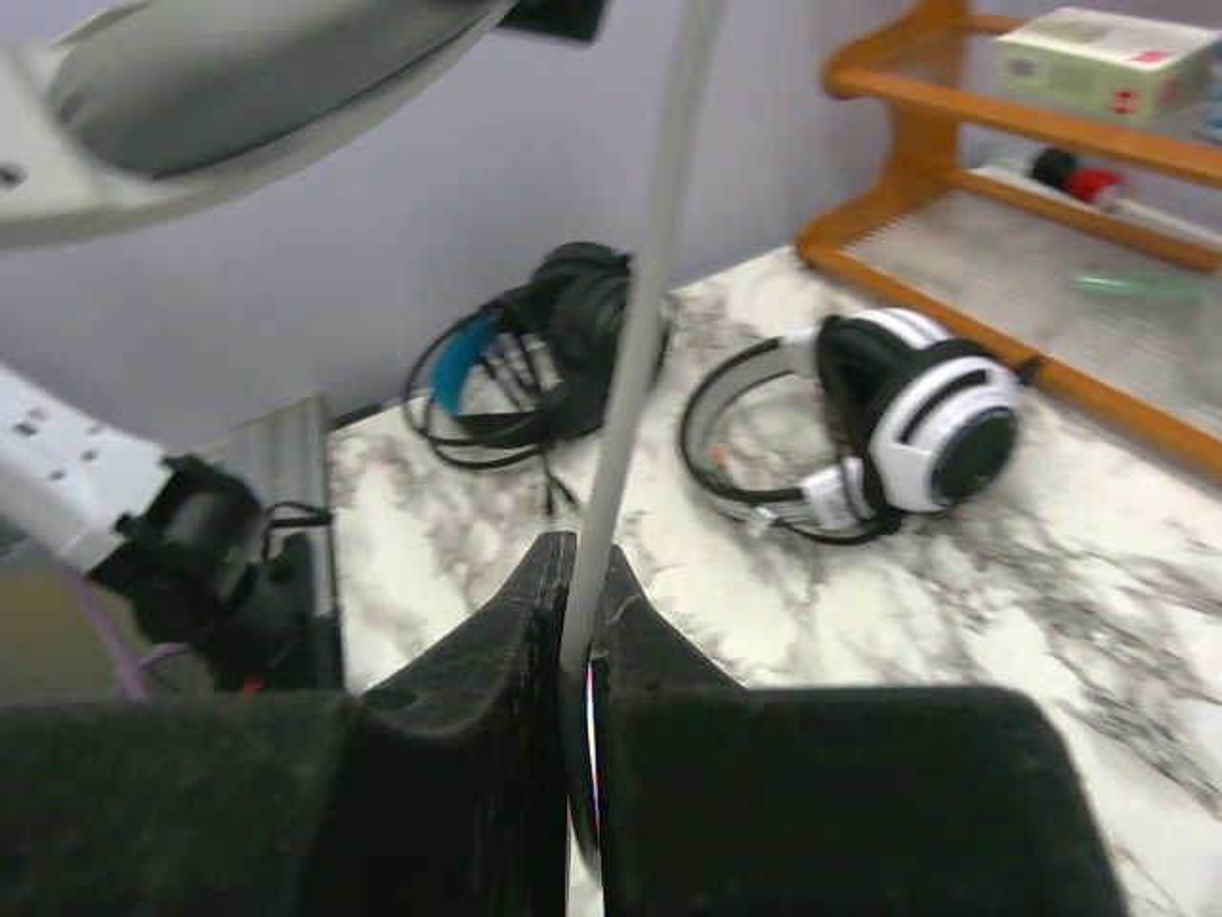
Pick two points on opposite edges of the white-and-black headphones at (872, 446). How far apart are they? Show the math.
Real size: about 13.5 cm
Endpoints: (826, 320), (899, 521)
Apparent size = sqrt((899 - 826)^2 + (521 - 320)^2) = 214 px
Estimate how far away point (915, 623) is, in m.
0.42
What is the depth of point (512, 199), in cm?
67.1
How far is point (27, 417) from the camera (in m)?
0.38
